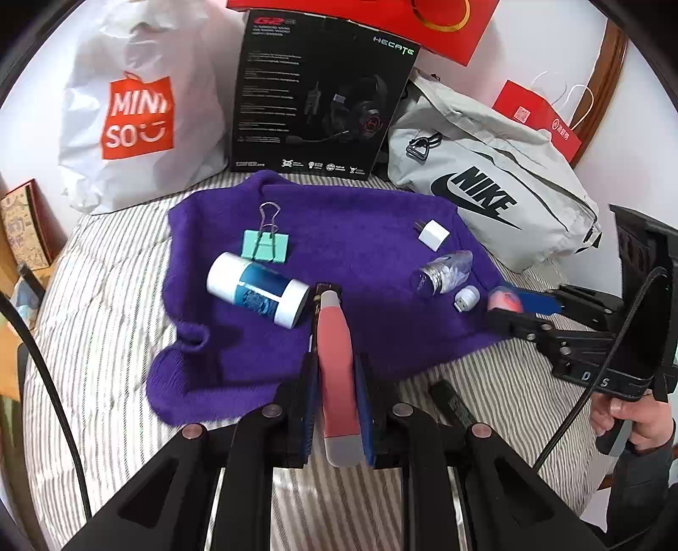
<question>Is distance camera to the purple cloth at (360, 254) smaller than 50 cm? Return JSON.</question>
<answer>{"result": true}</answer>
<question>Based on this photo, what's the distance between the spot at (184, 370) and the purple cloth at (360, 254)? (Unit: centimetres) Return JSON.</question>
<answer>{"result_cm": 20.2}</answer>
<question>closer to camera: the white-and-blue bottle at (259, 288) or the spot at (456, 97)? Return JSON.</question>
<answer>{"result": "white-and-blue bottle at (259, 288)"}</answer>
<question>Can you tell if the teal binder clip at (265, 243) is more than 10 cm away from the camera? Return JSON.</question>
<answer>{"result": true}</answer>
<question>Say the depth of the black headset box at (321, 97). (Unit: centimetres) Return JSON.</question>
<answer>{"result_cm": 25.2}</answer>
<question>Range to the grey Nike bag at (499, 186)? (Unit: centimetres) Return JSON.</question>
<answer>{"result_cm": 28.7}</answer>
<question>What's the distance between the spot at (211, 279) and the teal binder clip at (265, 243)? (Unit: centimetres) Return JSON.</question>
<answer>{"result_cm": 6.8}</answer>
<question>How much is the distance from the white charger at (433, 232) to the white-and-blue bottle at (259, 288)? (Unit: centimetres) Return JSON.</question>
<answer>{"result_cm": 21.8}</answer>
